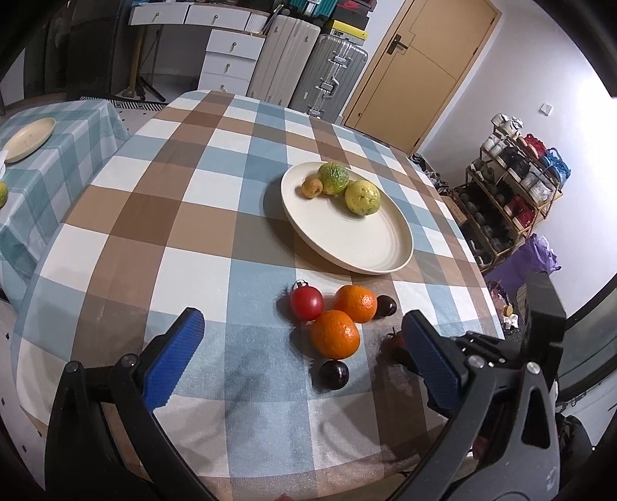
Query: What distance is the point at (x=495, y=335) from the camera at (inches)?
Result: It's 13.4in away.
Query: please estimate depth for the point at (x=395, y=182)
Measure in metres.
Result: About 0.541m from the camera.
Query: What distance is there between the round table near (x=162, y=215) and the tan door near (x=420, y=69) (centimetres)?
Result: Just about 269.6cm.
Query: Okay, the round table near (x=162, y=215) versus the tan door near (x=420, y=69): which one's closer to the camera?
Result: Pretty sure it's the round table.
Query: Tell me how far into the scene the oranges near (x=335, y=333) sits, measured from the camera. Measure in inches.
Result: Approximately 7.6in.
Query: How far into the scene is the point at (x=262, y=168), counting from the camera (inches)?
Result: 14.6in.
